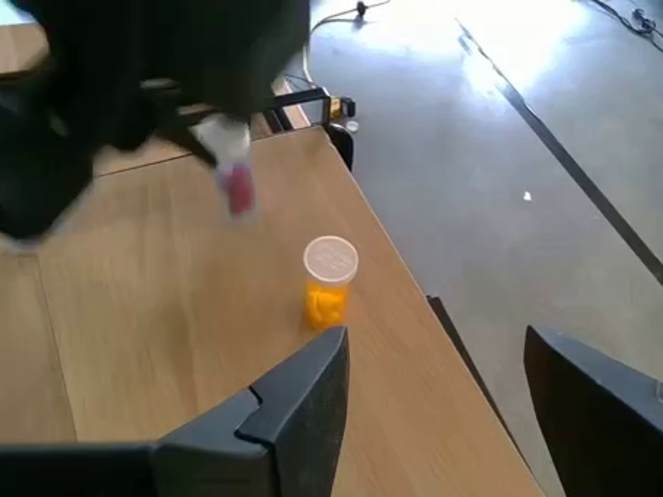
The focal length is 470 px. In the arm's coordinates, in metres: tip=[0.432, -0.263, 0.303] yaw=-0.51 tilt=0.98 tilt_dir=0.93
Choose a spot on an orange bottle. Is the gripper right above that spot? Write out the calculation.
Orange bottle: pixel (328, 280)
Spot straight below the gripper: (363, 475)
Error right in the image ≈ -0.027 m
Error up in the image ≈ 0.073 m
Image right, in the arm's axes = (cos(yaw), sin(yaw)) = (cos(-0.51), sin(-0.51)) = (0.873, -0.488)
Image up, in the arm's axes = (-sin(yaw), cos(yaw)) = (0.488, 0.873)
Move = error right · image right + error up · image up = -0.027 · (0.873, -0.488) + 0.073 · (0.488, 0.873) = (0.012, 0.077) m
Target = tip + move = (0.432, -0.263) + (0.012, 0.077) = (0.444, -0.186) m
Distance to move = √(0.012² + 0.077²) = 0.078 m
Lined up (within 0.02 m)? 0.078 ≥ 0.02, so no
